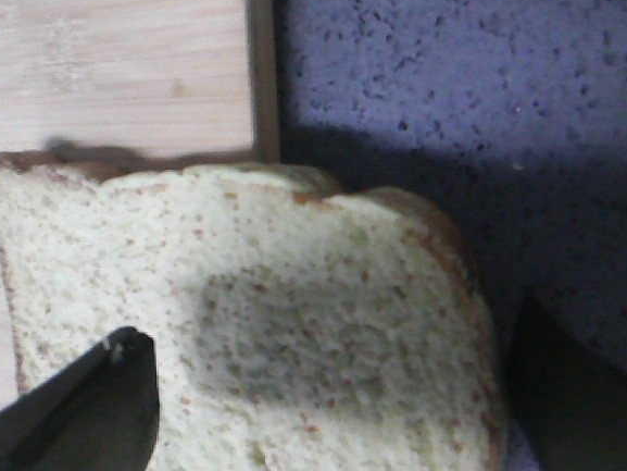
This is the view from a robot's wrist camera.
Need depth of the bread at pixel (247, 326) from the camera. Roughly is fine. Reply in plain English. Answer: The range from the camera to the bread at pixel (247, 326) is 14 cm.
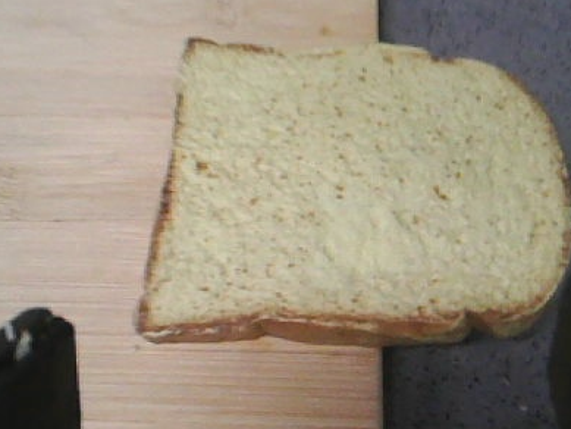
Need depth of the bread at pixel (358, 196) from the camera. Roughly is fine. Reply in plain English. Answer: The range from the camera to the bread at pixel (358, 196) is 25 cm.
